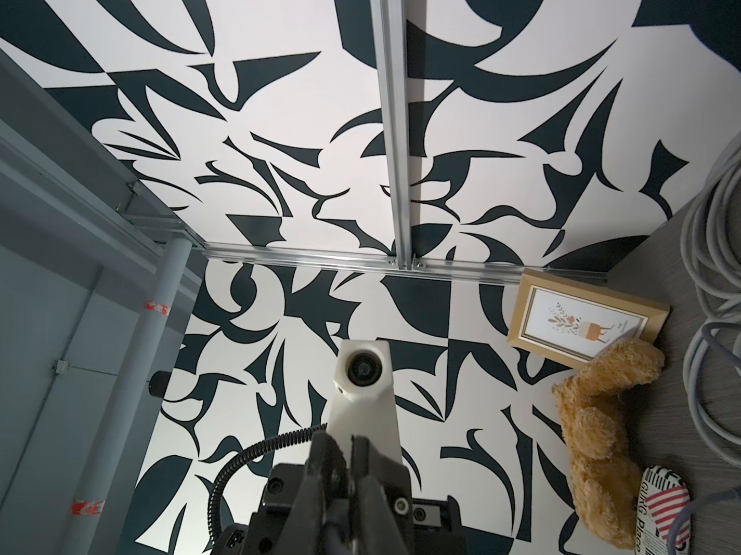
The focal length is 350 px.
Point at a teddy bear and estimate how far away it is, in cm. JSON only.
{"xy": [605, 475], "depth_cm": 50.7}
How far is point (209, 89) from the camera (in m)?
0.469
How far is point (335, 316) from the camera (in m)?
0.818
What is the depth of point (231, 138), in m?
0.550
